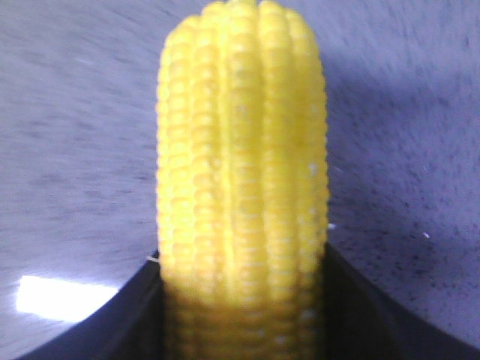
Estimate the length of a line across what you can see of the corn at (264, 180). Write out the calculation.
Physical size ≈ 4.4 cm
Endpoints: (157, 180), (326, 180)
Size in pixels = 326 − 157 = 169 px
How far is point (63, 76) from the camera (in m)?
0.196
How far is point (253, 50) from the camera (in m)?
0.091
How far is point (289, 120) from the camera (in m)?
0.091
